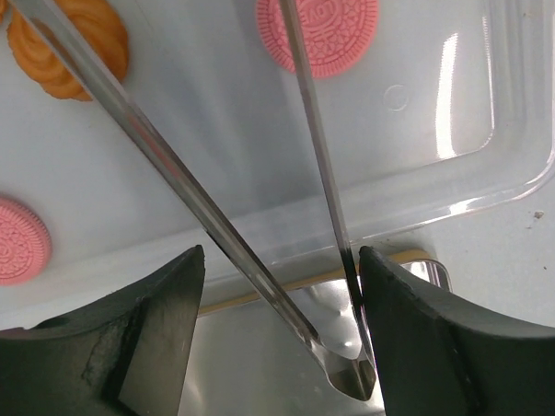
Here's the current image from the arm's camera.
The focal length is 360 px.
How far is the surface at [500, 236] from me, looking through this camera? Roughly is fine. Maybe 17 cm.
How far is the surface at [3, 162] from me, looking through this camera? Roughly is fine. Maybe 16 cm.
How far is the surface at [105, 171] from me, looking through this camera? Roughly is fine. Maybe 16 cm.
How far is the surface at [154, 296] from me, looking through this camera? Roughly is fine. Maybe 9 cm.
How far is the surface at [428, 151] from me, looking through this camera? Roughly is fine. Maybe 15 cm.
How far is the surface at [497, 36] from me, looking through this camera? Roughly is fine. Maybe 14 cm.
